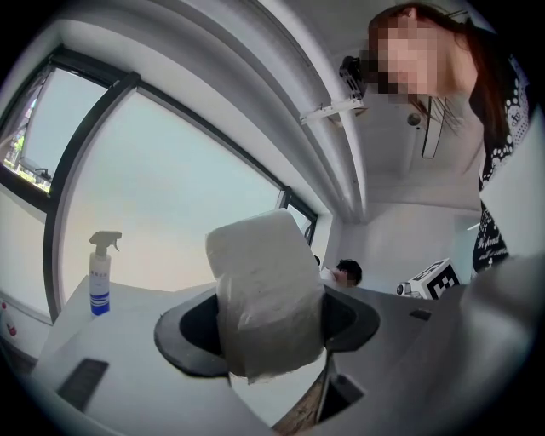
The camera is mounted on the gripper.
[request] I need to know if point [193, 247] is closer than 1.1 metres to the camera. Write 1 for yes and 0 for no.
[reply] 1
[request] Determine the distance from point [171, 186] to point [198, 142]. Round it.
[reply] 0.37 metres
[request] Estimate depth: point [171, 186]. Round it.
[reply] 0.68 metres
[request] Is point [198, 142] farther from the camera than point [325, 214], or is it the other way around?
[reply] point [325, 214]
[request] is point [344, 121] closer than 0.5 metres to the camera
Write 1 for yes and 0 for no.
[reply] 0
